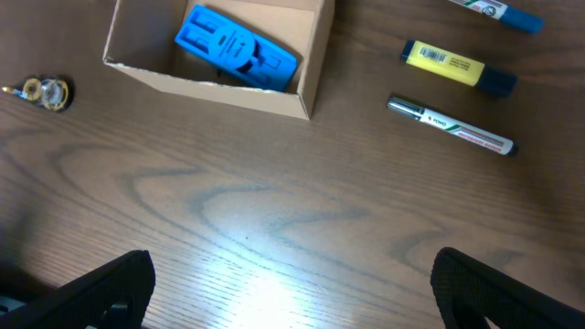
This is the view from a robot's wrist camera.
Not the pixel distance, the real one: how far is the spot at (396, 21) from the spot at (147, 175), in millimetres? 346 millimetres
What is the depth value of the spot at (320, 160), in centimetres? 33.7 centimetres
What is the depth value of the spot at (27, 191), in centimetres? 38.6 centimetres
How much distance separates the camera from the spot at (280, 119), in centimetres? 34.7 centimetres
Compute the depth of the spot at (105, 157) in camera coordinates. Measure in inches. 14.7 inches
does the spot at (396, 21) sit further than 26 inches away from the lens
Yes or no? no
